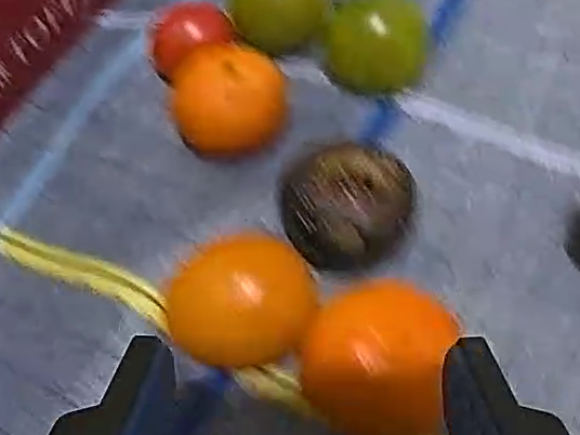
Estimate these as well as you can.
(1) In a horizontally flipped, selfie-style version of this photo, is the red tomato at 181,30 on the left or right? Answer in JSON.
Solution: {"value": "right"}
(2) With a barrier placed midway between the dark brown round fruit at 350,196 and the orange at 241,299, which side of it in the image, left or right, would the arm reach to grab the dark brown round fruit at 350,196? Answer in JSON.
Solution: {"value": "right"}
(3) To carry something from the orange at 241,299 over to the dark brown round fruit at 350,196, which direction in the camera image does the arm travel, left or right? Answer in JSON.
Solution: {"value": "right"}
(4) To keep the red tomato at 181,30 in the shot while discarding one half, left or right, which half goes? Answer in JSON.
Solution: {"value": "right"}
